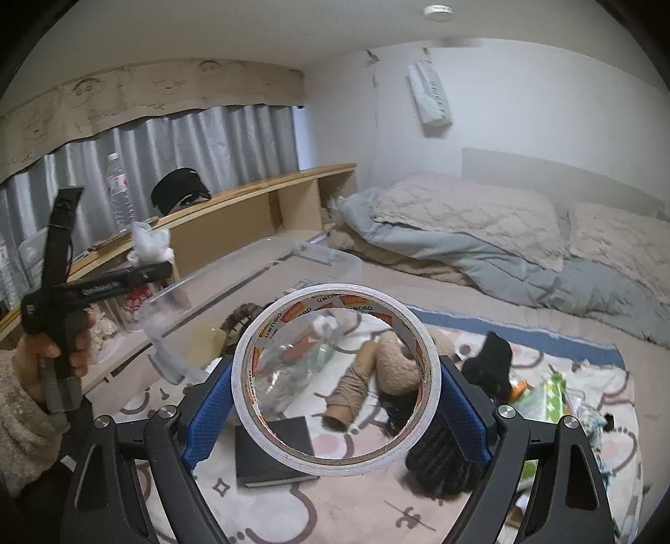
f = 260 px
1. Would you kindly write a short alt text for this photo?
A gripper holds a roll of tape above a cluttered patterned cloth in a bedroom.
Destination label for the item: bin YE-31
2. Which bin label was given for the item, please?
Bin YE-31.
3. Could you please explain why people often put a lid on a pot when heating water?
A lid keeps heat and steam in, so the water boils sooner.
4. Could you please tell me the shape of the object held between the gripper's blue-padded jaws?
It is shaped like a round ring with an open center.
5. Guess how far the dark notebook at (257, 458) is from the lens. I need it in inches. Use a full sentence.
From the viewpoint of this photo, the dark notebook at (257, 458) is 11.5in away.
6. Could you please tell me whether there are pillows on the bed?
Yes, there are.
